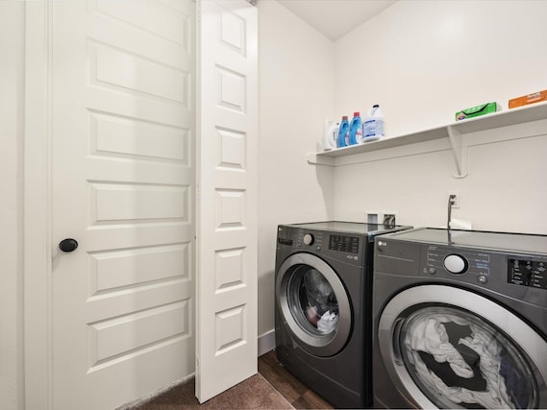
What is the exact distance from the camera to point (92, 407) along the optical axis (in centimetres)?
119

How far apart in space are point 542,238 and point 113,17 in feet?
7.60

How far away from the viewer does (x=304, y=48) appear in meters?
1.94

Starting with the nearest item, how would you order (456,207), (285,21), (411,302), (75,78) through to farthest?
1. (411,302)
2. (75,78)
3. (456,207)
4. (285,21)

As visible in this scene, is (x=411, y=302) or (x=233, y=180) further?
(x=233, y=180)

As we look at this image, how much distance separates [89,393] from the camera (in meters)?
1.18

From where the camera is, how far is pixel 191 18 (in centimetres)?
148

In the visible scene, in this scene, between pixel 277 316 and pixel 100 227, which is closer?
pixel 100 227

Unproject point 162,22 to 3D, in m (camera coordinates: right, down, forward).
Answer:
(-0.62, -1.03, 1.39)

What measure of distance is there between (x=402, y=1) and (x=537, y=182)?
4.92ft

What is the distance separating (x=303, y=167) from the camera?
75.7 inches

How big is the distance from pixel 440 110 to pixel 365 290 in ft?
4.12

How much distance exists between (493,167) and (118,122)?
6.64ft

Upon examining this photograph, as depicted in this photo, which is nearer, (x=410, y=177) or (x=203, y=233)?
(x=203, y=233)

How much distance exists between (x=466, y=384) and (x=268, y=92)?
189cm

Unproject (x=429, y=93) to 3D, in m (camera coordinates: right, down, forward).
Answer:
(1.04, -0.74, 1.55)

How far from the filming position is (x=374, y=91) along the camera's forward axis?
1.84 metres

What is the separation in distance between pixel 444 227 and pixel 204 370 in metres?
1.62

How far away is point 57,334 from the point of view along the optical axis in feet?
3.66

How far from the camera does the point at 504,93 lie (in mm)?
1251

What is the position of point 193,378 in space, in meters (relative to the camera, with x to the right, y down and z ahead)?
(-0.47, 1.04, 1.46)

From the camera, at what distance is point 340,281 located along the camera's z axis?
46.9 inches

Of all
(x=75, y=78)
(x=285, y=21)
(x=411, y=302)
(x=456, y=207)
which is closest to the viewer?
(x=411, y=302)
